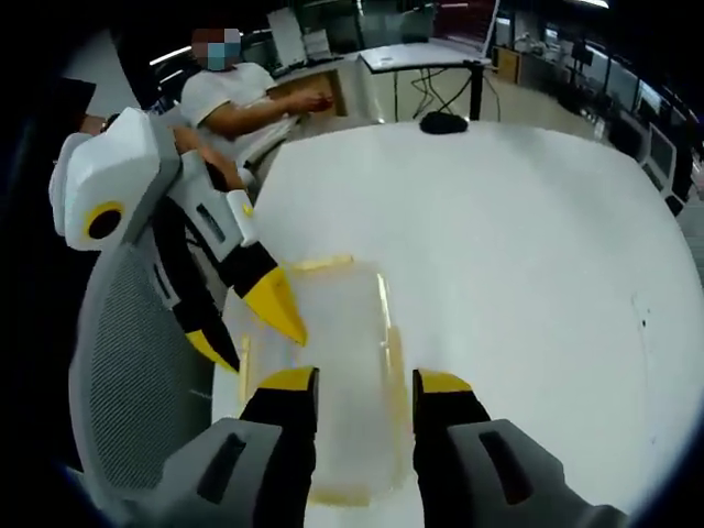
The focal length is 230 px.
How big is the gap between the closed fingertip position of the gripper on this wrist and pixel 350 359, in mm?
85

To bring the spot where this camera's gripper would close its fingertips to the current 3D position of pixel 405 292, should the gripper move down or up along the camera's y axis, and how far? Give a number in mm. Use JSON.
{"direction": "up", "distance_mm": 31}

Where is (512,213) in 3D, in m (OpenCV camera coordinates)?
(0.200, -0.071, 0.256)

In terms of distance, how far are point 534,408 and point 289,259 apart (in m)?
0.317

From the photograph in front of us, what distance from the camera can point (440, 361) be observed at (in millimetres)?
188

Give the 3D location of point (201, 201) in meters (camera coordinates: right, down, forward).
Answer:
(-0.086, -0.036, 0.102)

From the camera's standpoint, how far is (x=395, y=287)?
0.234 metres

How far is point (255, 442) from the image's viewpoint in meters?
0.045

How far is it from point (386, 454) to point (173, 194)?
24.7cm

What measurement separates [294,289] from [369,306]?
8.8 centimetres

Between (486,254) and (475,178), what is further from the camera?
(475,178)

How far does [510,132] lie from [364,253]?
0.440 metres

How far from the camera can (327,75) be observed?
4.370 feet

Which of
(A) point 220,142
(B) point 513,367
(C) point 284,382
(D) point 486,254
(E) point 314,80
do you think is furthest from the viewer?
(E) point 314,80

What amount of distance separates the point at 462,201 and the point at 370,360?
22.6 cm

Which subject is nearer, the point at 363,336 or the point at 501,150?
the point at 363,336

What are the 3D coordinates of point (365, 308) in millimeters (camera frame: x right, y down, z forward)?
(5, 41, 228)

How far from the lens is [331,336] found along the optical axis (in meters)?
0.219

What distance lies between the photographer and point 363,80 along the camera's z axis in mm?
1696

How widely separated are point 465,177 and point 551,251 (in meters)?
0.163

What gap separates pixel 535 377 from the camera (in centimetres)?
15.6

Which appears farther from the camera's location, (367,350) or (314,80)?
(314,80)

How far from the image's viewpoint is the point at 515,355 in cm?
17.3

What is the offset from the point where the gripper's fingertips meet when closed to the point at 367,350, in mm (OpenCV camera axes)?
(-5, 21, 78)

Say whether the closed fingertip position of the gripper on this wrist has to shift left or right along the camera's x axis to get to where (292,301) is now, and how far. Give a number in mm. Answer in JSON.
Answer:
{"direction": "left", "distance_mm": 51}

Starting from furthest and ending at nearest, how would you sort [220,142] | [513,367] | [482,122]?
[220,142] > [482,122] > [513,367]

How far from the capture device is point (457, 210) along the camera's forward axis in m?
0.272
